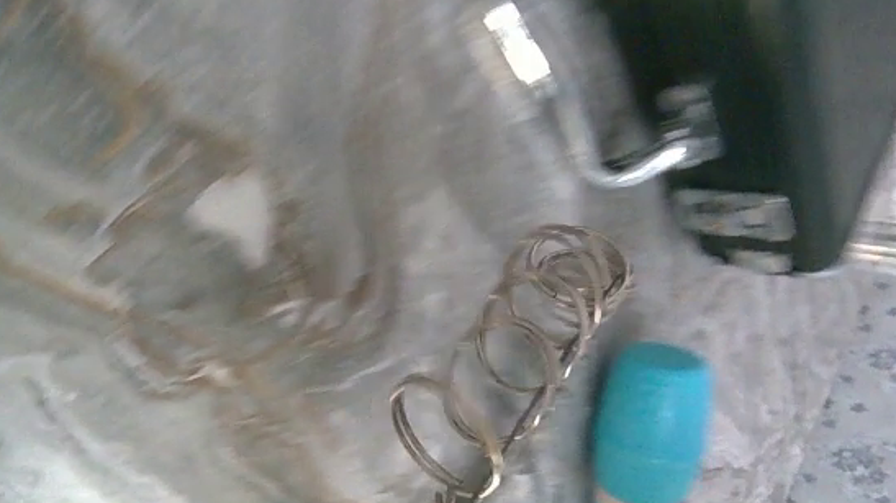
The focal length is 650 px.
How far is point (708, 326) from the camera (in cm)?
35.3
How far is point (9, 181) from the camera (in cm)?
11.2
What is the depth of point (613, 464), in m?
0.26
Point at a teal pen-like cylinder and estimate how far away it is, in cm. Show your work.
Pixel: (656, 402)
Edges: (594, 459), (693, 482)
Size in pixels = sqrt((693 - 594)**2 + (482 - 459)**2) = 102 px
Physical size ~ 4.1 cm
Depth = focal length * physical size / size in pixels = 650 * 4.1 / 102 = 26.1 cm
